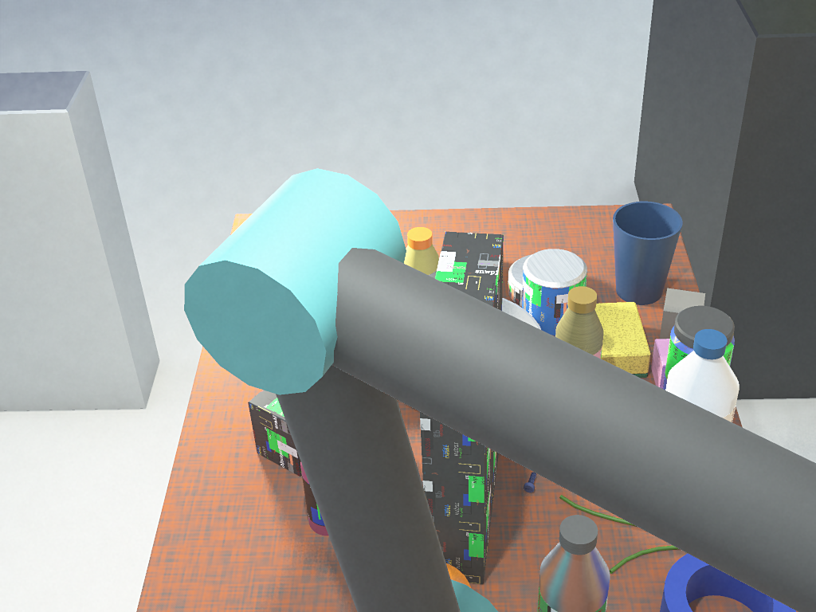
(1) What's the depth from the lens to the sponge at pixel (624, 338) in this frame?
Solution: It's roughly 1.3 m from the lens.
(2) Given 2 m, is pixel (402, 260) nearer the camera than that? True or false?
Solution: true
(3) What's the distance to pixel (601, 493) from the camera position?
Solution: Roughly 0.6 m from the viewpoint.
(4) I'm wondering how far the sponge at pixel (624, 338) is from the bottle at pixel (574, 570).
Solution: I'd say 0.5 m.
